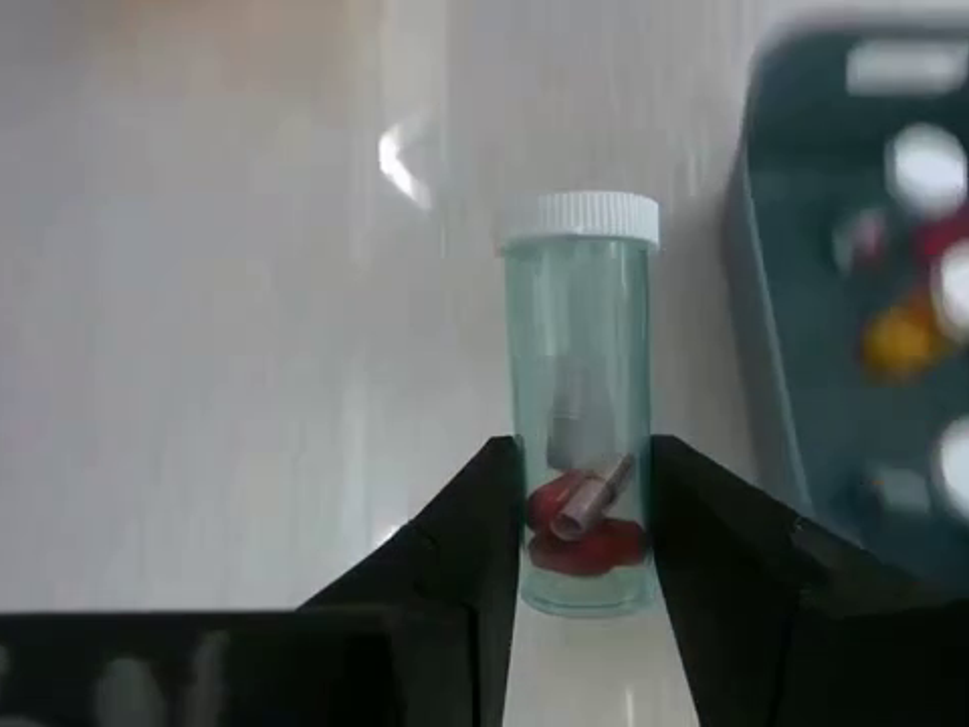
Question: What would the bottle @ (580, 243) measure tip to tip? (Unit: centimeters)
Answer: It's 6.0 cm long.

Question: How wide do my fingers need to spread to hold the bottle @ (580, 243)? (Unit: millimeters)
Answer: 20 mm or so.

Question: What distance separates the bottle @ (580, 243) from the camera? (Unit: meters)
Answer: It's 0.095 m away.

